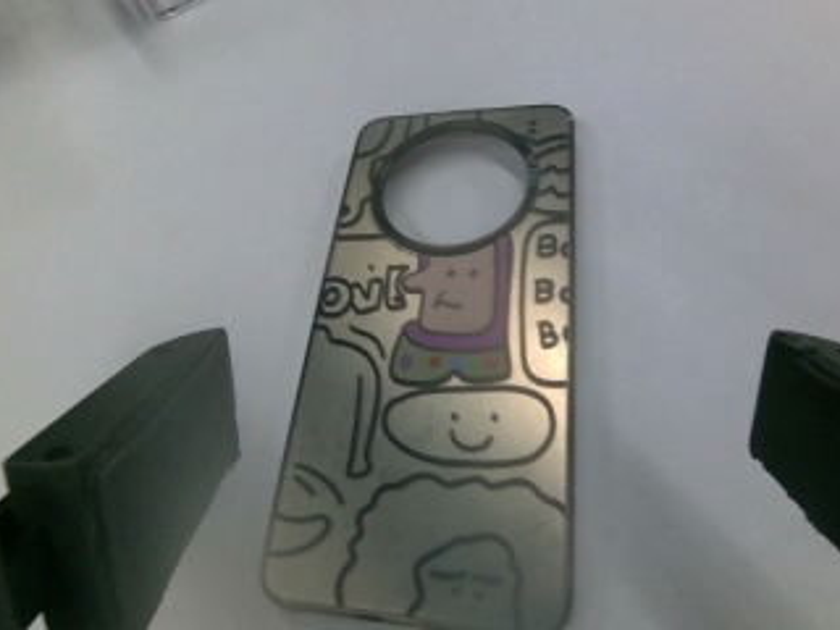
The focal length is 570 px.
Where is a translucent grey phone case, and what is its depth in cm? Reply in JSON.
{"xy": [418, 536], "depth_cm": 14.7}
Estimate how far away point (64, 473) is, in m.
0.06
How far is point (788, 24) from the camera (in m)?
0.20
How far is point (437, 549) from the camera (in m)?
0.14
